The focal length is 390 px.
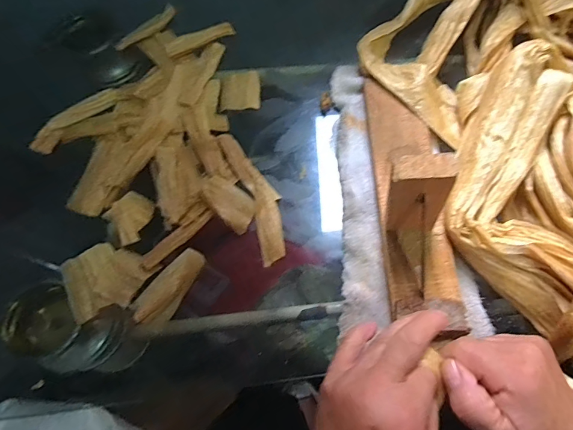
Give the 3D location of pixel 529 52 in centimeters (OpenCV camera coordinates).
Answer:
(21.9, -14.7, 32.3)

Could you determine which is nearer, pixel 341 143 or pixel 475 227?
pixel 475 227

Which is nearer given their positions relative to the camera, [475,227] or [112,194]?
[475,227]

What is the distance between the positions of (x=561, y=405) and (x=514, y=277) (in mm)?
112

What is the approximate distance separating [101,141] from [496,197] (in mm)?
389

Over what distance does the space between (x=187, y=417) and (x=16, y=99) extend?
0.48 meters

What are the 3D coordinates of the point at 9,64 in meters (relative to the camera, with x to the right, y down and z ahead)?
(-0.344, -0.190, 0.561)

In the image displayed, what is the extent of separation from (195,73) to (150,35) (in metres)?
0.09

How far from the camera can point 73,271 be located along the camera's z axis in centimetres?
38.7

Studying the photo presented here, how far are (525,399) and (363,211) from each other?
20.4cm

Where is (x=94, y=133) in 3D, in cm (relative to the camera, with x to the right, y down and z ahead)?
(-18.9, -8.2, 43.4)

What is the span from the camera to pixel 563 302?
288 mm

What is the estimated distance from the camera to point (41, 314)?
0.40 metres

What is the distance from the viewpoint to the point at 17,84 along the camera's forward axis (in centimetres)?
57.5

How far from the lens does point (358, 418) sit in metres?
0.21

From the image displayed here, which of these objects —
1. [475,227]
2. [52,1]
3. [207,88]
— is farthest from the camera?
[52,1]

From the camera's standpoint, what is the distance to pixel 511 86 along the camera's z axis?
32.7 cm

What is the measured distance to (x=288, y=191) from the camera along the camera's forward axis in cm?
39.4

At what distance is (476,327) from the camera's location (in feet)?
1.04

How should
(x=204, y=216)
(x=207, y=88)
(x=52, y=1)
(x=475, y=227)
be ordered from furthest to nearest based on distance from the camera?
(x=52, y=1)
(x=207, y=88)
(x=204, y=216)
(x=475, y=227)

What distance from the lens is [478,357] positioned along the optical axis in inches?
9.43

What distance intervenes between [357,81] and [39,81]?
43.3 cm

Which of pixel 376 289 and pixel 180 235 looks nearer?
pixel 376 289
